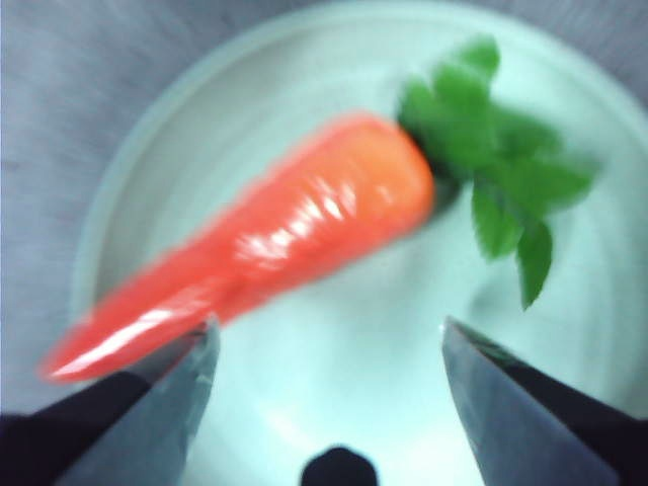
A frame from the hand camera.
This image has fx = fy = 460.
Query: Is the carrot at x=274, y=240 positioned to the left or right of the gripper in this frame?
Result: Left
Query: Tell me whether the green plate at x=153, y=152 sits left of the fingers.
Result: Yes
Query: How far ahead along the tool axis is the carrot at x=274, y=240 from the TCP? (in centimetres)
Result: 1.6 cm
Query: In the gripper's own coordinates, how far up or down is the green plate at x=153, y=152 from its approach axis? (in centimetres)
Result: Up 3.8 cm
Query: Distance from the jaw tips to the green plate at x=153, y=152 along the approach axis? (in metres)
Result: 0.078 m
